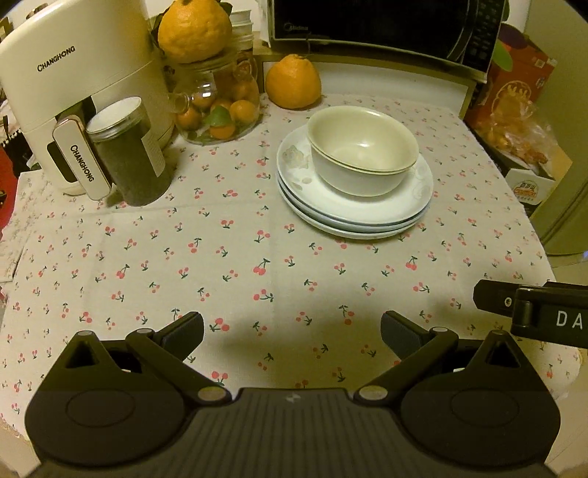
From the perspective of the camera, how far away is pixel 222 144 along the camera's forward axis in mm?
329

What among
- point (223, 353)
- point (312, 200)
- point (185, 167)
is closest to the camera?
point (223, 353)

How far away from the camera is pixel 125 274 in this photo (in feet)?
0.733

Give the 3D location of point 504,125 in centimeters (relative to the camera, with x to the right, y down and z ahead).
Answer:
(52.9, -30.4, 47.0)

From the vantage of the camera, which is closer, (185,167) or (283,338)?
(283,338)

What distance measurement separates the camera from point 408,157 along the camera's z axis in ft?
0.744

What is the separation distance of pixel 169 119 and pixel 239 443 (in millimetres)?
377

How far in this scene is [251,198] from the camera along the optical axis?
10.82 inches

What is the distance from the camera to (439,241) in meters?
0.248

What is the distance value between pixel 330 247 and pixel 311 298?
53 mm

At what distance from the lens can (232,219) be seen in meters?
0.260

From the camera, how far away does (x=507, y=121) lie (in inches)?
18.27

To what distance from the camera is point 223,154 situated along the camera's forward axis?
0.316 m

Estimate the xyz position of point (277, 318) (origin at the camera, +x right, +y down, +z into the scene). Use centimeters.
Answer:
(-1.2, 5.6, 20.5)

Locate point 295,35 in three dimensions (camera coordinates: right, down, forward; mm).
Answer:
(4, -322, 320)

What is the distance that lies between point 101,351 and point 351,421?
3.03 inches

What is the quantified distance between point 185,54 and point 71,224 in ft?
0.813

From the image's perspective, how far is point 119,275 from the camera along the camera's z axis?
0.731ft

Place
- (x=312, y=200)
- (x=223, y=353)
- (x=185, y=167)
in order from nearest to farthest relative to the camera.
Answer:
(x=223, y=353), (x=312, y=200), (x=185, y=167)

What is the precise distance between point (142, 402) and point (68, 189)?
0.367 metres

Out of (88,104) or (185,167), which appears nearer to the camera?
(88,104)

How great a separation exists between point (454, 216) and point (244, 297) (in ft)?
0.794

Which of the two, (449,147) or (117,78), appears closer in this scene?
(117,78)
